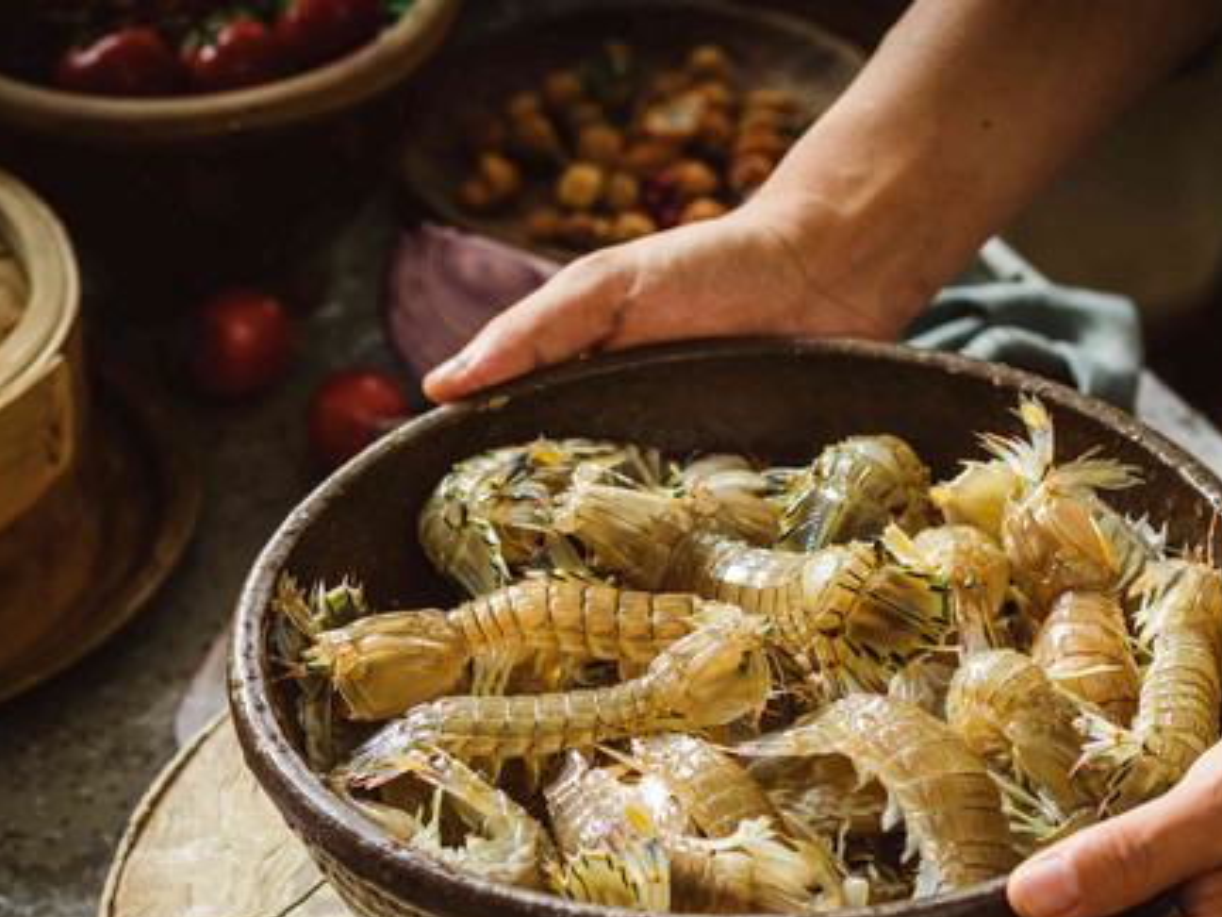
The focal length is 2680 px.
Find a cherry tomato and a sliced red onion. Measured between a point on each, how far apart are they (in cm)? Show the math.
Cherry tomato: pixel (120, 66), depth ≈ 100.0 cm
Sliced red onion: pixel (451, 290), depth ≈ 101.3 cm
Offset across the image ≈ 14.7 cm
Depth offset = 101.3 - 100.0 = 1.3 cm
Total distance = √(offset across the image² + depth offset²) = √(14.7² + 1.3²) = 14.8 cm
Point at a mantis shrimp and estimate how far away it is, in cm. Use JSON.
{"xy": [487, 641], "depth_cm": 71.4}
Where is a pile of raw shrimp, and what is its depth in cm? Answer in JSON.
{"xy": [762, 672], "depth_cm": 70.4}
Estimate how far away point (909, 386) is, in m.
0.772
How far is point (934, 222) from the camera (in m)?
0.836
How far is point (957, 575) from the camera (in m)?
0.723
